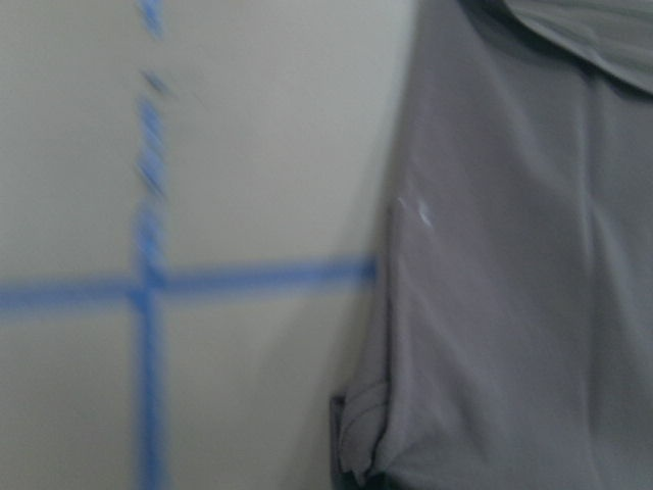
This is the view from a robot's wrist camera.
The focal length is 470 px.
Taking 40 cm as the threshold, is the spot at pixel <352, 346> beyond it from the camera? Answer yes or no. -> no
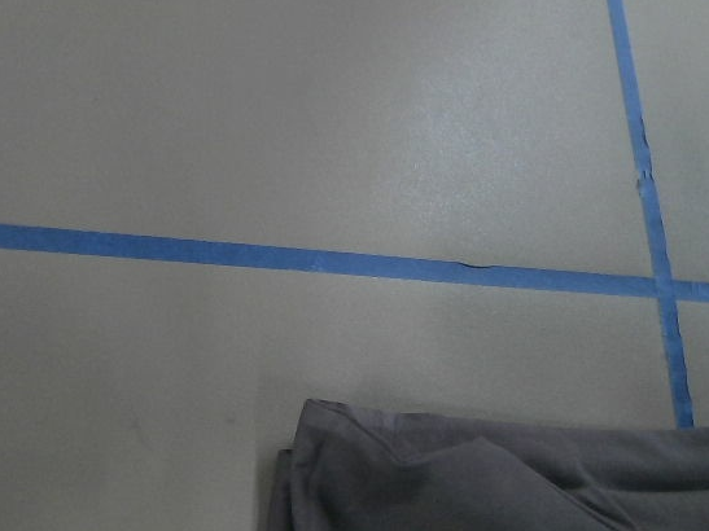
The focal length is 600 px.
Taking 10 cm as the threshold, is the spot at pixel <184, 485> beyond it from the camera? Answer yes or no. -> yes
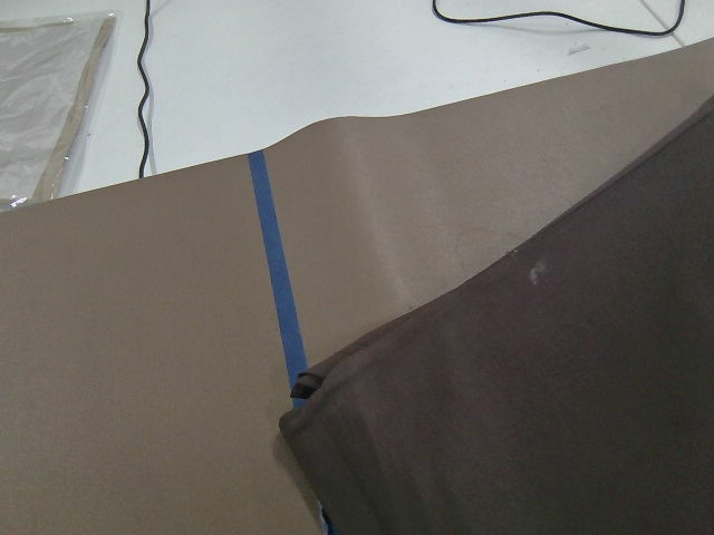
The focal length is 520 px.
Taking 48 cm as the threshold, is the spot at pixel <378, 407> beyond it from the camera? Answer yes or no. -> no
